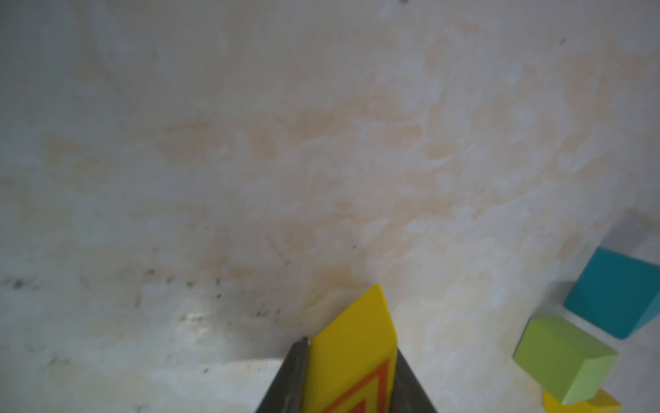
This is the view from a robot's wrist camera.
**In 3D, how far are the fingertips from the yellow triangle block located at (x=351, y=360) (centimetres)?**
3 cm from the fingertips.

